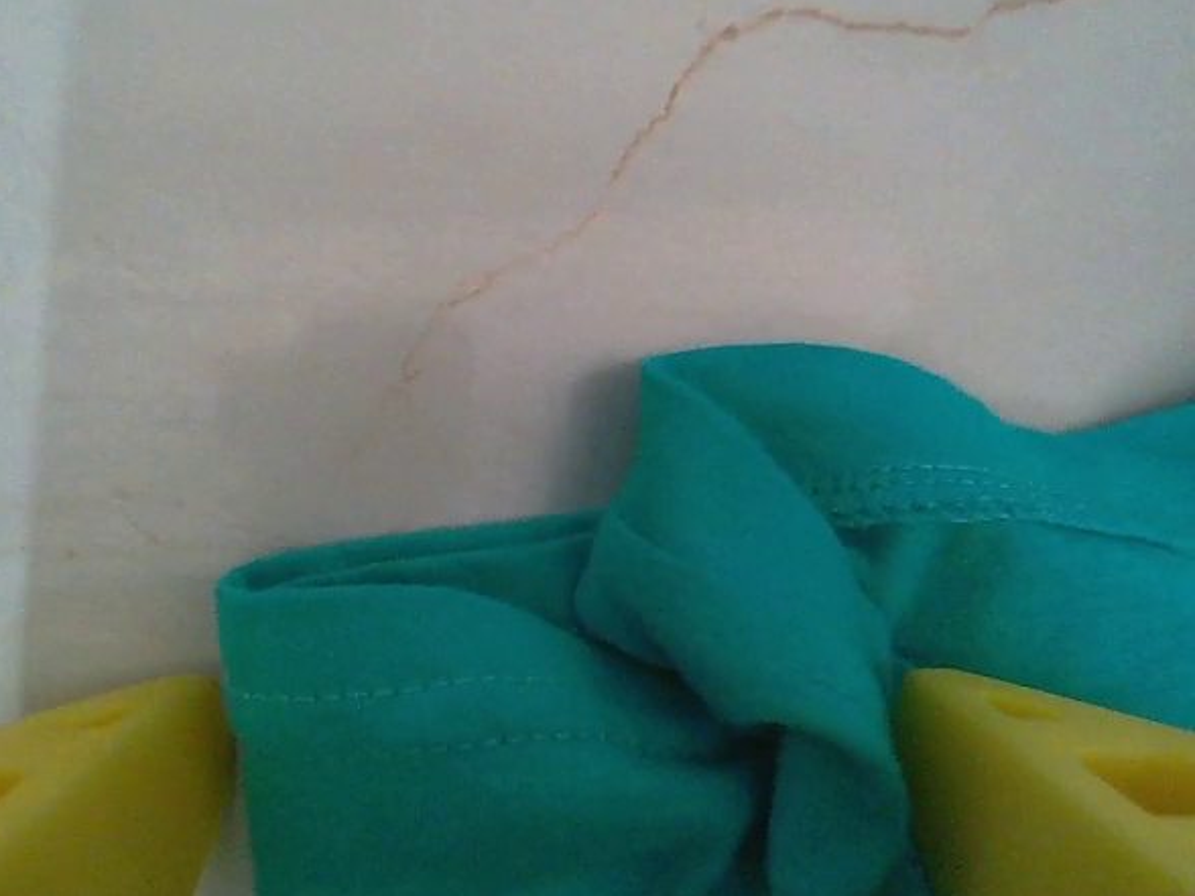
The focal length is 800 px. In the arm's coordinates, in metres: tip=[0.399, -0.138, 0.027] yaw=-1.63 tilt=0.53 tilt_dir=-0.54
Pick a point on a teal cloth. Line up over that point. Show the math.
Teal cloth: at (622, 701)
Spot straight below the gripper: (559, 712)
Offset right in the picture ≈ 0.005 m
Offset up in the picture ≈ 0.003 m
Picture right, in the arm's axes = (cos(yaw), sin(yaw)) = (cos(-1.63), sin(-1.63)) = (-0.059, -0.998)
Picture up, in the arm's axes = (-sin(yaw), cos(yaw)) = (0.998, -0.059)
Move = offset right · picture right + offset up · picture up = 0.005 · (-0.059, -0.998) + 0.003 · (0.998, -0.059) = (0.003, -0.005) m
Goal = tip + move = (0.399, -0.138) + (0.003, -0.005) = (0.402, -0.143) m
Length of the move = √(0.003² + (-0.005)²) = 0.006 m
Lined up to begin with (within 0.02 m)? 0.006 < 0.02, so yes
